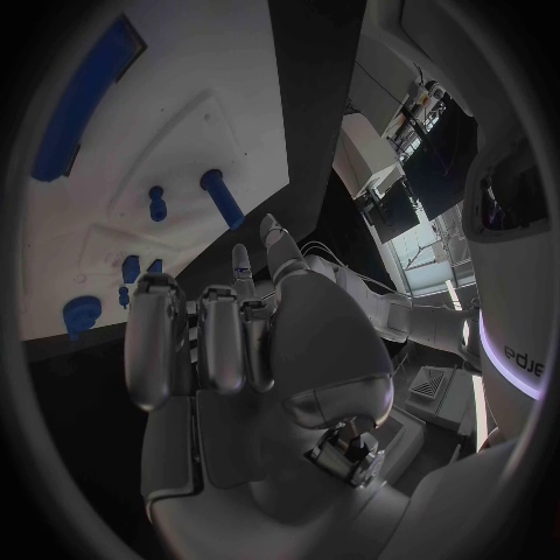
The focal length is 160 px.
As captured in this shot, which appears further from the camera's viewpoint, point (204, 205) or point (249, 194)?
point (249, 194)

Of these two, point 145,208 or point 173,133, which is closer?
point 173,133

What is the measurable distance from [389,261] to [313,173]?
10.680 feet

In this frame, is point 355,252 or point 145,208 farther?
point 355,252

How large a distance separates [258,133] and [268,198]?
0.13m

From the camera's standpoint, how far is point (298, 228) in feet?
1.66

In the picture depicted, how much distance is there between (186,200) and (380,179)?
1.88 m

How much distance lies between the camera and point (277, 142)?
157 millimetres

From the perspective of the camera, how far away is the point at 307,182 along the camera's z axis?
28.5 cm

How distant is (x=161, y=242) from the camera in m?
0.17

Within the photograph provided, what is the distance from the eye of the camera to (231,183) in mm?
168

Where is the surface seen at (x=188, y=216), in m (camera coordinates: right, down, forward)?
(-0.106, -0.061, 0.166)

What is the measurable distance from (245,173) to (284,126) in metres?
0.06

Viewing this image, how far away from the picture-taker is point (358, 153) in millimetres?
1141

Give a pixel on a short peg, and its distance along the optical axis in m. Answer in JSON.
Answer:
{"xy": [223, 196], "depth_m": 0.130}

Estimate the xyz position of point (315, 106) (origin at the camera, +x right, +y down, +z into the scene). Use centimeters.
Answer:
(4.5, -15.9, 13.5)

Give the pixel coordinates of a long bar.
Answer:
(84, 98)

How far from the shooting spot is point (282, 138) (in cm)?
15.5

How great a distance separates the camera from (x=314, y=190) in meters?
0.33
